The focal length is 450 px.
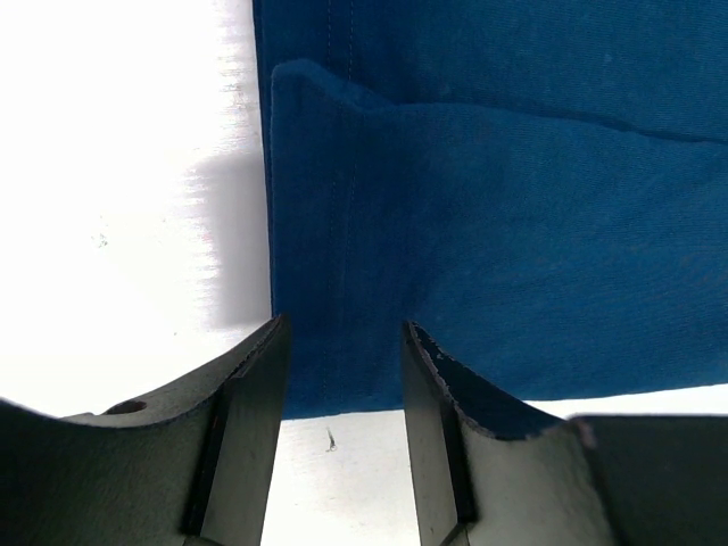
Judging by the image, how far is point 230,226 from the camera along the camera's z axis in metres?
0.149

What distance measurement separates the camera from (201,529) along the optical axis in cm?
7.5

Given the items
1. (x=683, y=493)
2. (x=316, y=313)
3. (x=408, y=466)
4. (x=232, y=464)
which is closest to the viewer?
(x=683, y=493)

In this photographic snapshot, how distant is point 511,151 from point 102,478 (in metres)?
0.137

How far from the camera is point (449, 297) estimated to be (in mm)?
170

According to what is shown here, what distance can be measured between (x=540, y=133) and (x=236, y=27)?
0.098 m

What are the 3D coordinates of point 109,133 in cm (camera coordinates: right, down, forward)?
(-7.5, -4.2, 13.2)

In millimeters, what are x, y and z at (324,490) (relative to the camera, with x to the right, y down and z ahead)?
(-18, 101, 207)

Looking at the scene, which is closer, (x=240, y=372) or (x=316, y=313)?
(x=240, y=372)

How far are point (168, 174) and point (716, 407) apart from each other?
282 mm

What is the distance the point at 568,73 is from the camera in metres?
0.146

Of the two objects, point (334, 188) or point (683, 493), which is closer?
point (683, 493)

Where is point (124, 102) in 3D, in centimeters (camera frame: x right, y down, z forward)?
(-7.0, -5.1, 12.9)

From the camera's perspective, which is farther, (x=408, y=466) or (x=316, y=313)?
(x=408, y=466)

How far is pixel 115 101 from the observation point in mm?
128

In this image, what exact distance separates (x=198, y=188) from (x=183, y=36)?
43 mm

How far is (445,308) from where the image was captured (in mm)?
171

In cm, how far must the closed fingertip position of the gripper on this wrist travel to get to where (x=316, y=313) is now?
1.7

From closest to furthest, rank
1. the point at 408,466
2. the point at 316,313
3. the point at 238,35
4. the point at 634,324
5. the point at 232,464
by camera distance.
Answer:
the point at 232,464, the point at 238,35, the point at 316,313, the point at 634,324, the point at 408,466

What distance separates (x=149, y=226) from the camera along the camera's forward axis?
0.144 m

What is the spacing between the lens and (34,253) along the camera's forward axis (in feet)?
0.465

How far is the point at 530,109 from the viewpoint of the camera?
0.490ft

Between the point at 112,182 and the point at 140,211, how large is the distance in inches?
0.45

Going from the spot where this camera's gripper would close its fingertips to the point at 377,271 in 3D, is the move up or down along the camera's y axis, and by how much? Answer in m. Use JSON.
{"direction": "up", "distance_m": 0.019}

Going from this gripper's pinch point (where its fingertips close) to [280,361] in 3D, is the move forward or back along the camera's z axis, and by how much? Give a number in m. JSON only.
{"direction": "back", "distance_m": 0.021}

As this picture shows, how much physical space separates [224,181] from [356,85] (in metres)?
0.051

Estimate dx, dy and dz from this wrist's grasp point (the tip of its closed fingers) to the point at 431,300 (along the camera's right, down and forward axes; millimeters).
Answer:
(32, -8, 20)
